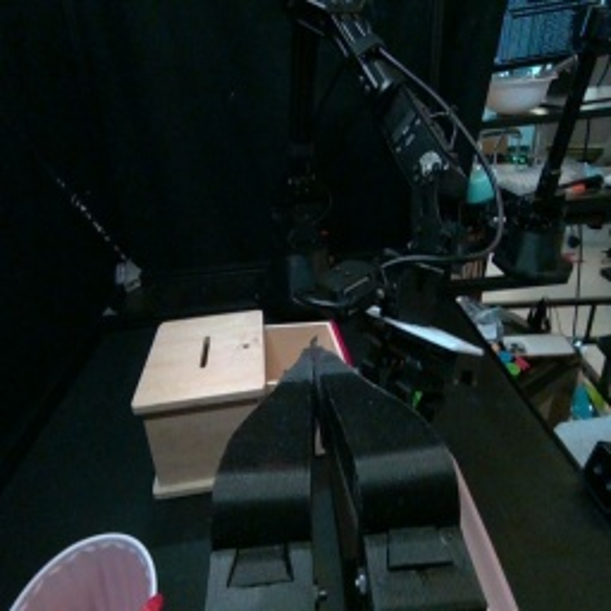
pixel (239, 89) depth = 0.84m.
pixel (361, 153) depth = 0.89m.
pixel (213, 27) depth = 0.80m.
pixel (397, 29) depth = 0.81m.
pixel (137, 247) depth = 0.94m.
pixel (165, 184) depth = 0.90m.
